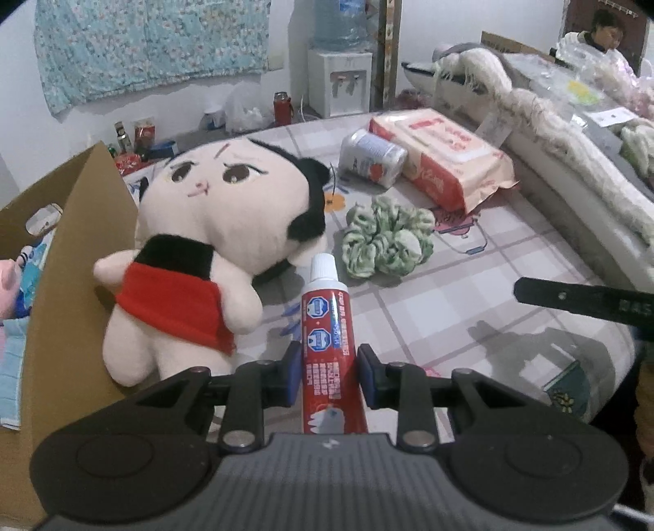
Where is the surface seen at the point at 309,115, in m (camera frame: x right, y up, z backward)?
(-0.102, 0.816, -1.428)

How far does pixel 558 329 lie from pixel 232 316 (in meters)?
0.26

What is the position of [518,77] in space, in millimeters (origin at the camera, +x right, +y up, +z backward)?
(299, 309, -336)

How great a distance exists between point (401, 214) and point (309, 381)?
179 mm

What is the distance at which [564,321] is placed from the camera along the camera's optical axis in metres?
0.21

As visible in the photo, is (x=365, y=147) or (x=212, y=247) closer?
(x=212, y=247)

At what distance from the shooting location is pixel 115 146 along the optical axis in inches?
45.11

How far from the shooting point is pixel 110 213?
9.25 inches

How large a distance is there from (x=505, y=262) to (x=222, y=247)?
0.26 m

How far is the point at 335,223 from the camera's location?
0.30 metres

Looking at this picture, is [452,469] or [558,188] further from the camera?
[558,188]

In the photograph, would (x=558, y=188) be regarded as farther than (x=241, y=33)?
No

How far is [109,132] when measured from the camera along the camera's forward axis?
3.713 ft

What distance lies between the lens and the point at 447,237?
0.29 meters

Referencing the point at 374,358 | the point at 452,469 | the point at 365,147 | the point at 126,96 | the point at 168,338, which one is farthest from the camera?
the point at 126,96

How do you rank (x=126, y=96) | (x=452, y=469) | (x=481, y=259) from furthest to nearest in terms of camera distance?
(x=126, y=96) > (x=481, y=259) > (x=452, y=469)

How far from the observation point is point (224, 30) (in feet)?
3.44

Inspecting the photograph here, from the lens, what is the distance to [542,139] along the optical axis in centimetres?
27.0

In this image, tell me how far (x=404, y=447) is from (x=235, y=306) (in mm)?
127

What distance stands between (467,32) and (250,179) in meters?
1.97

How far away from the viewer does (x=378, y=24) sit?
3.614 ft

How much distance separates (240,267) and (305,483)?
0.15 metres

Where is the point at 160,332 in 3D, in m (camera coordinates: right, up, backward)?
(-0.097, -0.034, -0.155)
